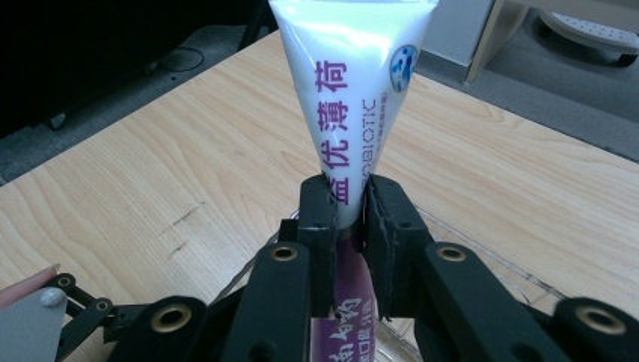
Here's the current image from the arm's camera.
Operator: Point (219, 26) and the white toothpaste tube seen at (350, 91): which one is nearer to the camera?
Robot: I'd say the white toothpaste tube seen at (350, 91).
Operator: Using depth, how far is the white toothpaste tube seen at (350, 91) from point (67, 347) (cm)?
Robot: About 17.6 centimeters, straight-line.
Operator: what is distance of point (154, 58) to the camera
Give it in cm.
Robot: Around 142.2 centimeters.
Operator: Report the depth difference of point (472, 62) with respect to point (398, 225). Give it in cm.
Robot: Point (472, 62) sits 117.4 centimeters further back.
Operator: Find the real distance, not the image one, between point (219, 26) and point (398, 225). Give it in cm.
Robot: Roughly 193.2 centimeters.
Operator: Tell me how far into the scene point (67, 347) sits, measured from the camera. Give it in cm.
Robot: Depth: 15.1 centimeters.
